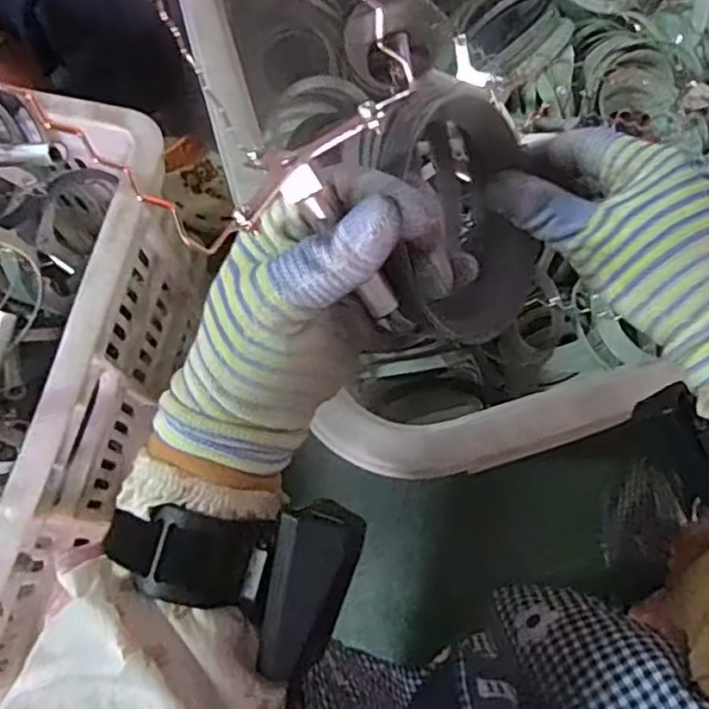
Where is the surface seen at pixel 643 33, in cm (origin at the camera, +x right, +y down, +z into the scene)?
(31.4, -35.1, 70.2)

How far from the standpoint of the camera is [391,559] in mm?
774

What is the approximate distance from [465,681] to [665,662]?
0.130 meters

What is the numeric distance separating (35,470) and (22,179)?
19.8 centimetres

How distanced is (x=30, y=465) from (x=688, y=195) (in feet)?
1.300

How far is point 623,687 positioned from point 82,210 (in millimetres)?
583

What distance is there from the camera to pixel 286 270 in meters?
0.255

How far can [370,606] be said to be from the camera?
0.754m

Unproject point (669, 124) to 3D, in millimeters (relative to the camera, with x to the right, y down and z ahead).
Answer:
(340, -250, 703)

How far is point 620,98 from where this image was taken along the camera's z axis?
0.687 meters

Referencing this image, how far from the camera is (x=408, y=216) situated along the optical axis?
247 mm

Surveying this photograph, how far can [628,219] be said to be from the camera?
1.030ft

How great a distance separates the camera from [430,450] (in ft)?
1.362

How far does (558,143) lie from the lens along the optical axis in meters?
0.339

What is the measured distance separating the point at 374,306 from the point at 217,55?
32.7 centimetres

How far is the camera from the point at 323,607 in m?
0.286

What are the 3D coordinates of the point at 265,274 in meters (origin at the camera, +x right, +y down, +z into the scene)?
(-0.033, -0.032, 0.257)
